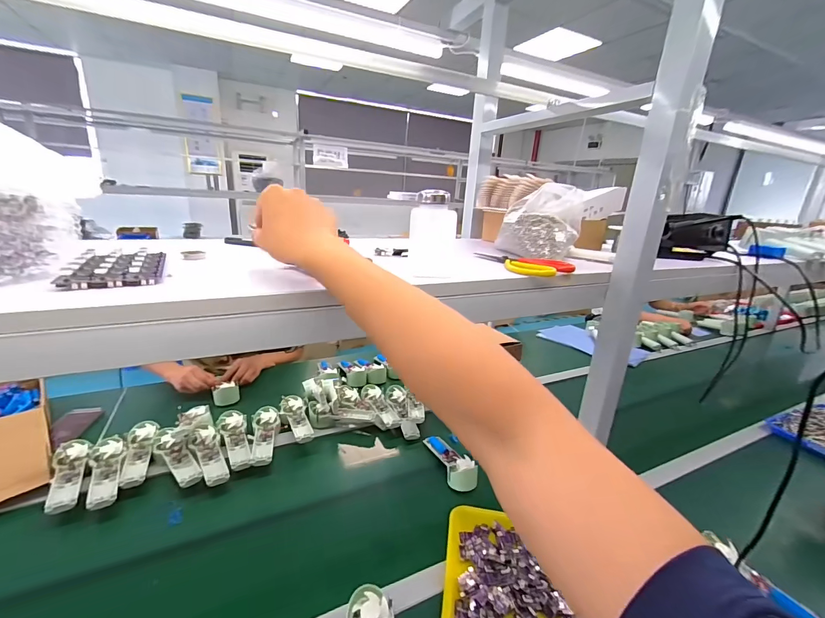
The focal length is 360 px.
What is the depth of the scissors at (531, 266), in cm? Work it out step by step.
Opposite edges: (477, 256), (575, 266)
Real span parallel to the image plane ≈ 15.7 cm
Apparent span = √((575 - 477)² + (266 - 256)²) = 99 px
Depth = focal length · real span / apparent span = 360 · 15.7 / 99 = 57.1 cm
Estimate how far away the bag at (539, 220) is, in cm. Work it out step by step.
Opposite edges: (502, 220), (581, 220)
Real span parallel to the image plane ≈ 14.6 cm
Apparent span = 581 - 502 = 79 px
Depth = focal length · real span / apparent span = 360 · 14.6 / 79 = 66.5 cm
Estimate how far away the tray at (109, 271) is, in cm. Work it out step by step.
Opposite edges: (59, 271), (165, 265)
Real span parallel to the image plane ≈ 11.8 cm
Apparent span = √((165 - 59)² + (271 - 265)²) = 106 px
Depth = focal length · real span / apparent span = 360 · 11.8 / 106 = 40.1 cm
